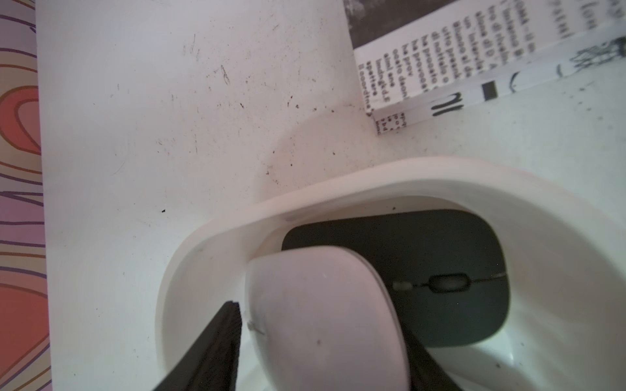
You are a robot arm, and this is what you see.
Distance (the point at column 428, row 130, the black mouse at column 423, row 263): 6.6 cm
the black mouse at column 423, row 263 depth (from camera): 9.1 cm
depth of the point at column 492, row 280: 8.6 cm
farther from viewpoint the point at column 428, row 130 vs the point at column 145, row 336: the point at column 145, row 336
distance between the point at column 69, row 72 and the point at column 447, row 317: 42.2 cm
the point at column 69, row 72 depth from viewpoint: 25.8 cm
closest between the point at column 120, row 229 and the point at column 368, row 308: the point at column 368, row 308
